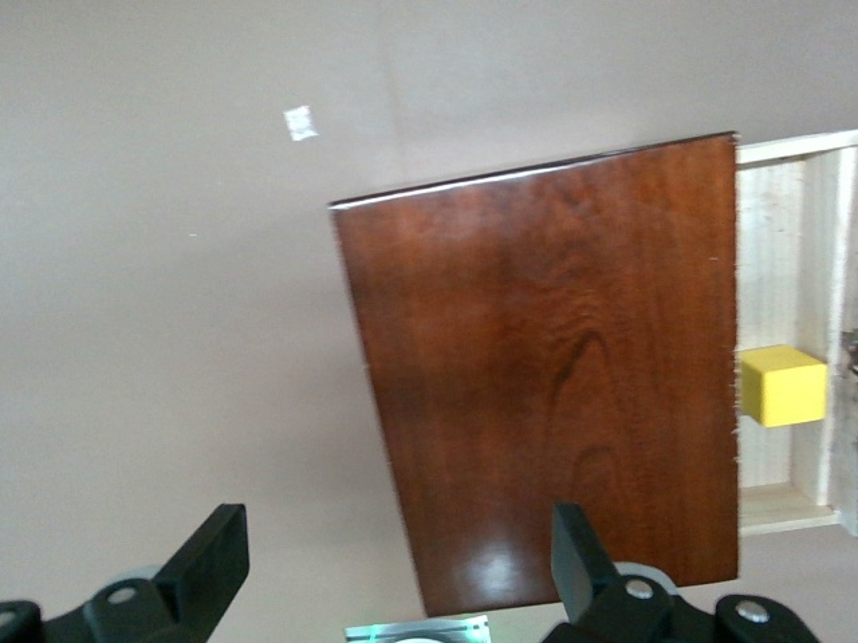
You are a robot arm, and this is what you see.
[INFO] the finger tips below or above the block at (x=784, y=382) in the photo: Below.
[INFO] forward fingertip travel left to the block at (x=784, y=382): 9 in.
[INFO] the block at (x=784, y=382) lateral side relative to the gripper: Right.
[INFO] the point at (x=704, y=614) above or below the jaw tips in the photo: Below.
